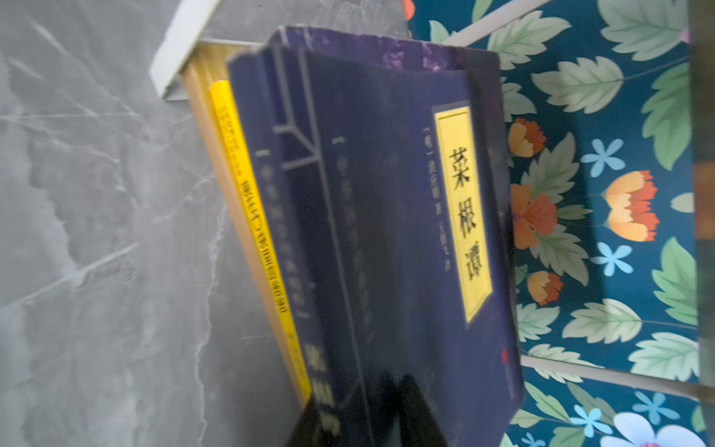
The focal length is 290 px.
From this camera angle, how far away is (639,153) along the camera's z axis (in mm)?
254

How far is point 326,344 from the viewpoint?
7.0 cm

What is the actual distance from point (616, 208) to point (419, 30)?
0.898 feet

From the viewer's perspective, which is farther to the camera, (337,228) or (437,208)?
(437,208)

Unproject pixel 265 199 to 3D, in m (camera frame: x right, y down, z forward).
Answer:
(-0.021, -0.005, 0.066)

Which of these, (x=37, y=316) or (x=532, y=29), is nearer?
(x=37, y=316)

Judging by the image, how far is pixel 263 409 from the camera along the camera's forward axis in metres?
0.17

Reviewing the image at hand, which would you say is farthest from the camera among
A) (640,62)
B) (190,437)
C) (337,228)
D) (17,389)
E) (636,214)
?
(636,214)

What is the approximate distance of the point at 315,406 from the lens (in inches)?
3.09

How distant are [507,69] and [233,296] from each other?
0.32 m

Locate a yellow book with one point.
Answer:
(253, 199)

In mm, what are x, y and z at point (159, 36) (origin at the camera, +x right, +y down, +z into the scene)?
(-97, -86, 145)

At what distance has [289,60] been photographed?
6.5cm

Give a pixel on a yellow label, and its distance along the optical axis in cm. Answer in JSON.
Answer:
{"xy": [464, 212], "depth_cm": 13.5}

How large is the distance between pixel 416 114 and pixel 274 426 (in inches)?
7.18

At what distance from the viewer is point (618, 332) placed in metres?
0.29

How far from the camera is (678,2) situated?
0.22m

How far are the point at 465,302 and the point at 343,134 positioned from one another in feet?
0.31

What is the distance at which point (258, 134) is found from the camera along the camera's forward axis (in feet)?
0.21
